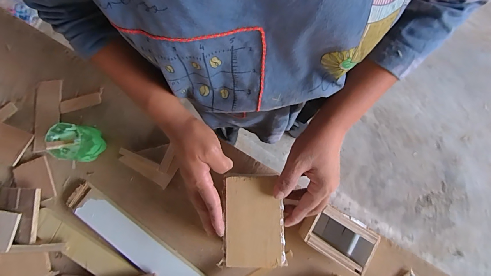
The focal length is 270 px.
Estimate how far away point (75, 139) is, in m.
0.400
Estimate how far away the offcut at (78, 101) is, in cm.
47.9
